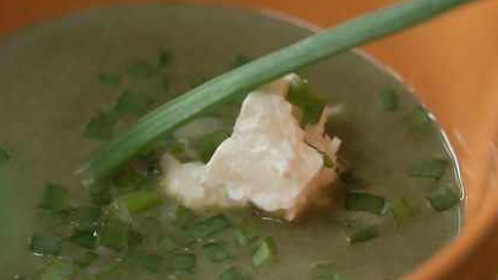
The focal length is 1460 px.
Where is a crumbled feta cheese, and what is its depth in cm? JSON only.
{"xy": [259, 159], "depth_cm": 28.9}
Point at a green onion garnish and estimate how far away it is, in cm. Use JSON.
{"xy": [305, 101], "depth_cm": 29.4}
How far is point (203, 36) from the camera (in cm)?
35.1
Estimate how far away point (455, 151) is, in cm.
31.8
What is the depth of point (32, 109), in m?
0.324
